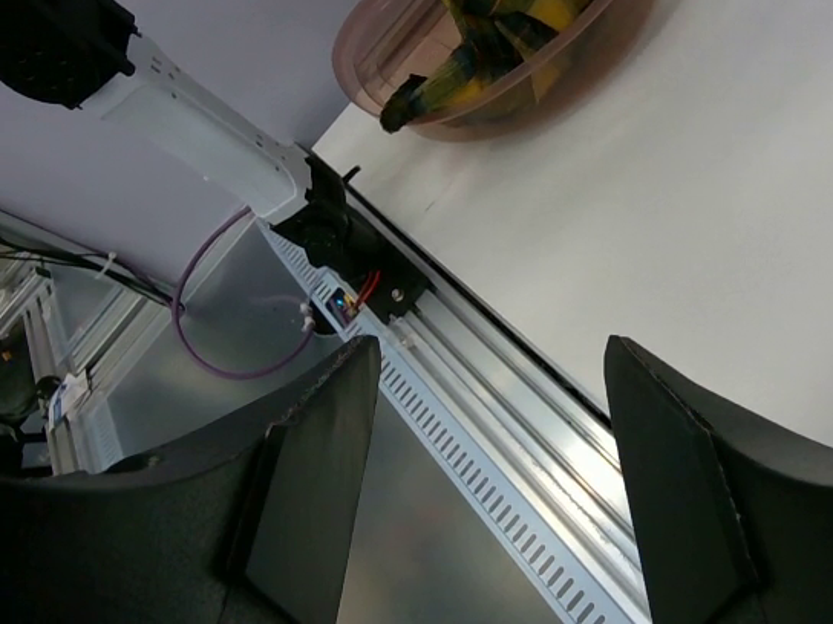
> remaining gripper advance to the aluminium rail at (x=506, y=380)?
19.6 centimeters
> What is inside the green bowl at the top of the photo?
The bowl is a see-through pinkish colour rather than green, and it holds something yellow and dark green.
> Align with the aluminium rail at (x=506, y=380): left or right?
right
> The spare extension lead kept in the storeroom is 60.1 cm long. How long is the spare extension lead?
The spare extension lead is 60.1 cm long.
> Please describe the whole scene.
Two dark gripper fingers reach in from the bottom over the edge of a white work surface. A see-through bowl with something yellow and dark green in it sits at the top, and a white and black robot arm is mounted on a metal rail to the left. Cables, including a purple one, hang near grey panels beside the table.
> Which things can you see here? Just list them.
Gripper fingers, bowl, yellow and green item, white tabletop, metal rails, slotted strip, robot arm, purple cable, wires
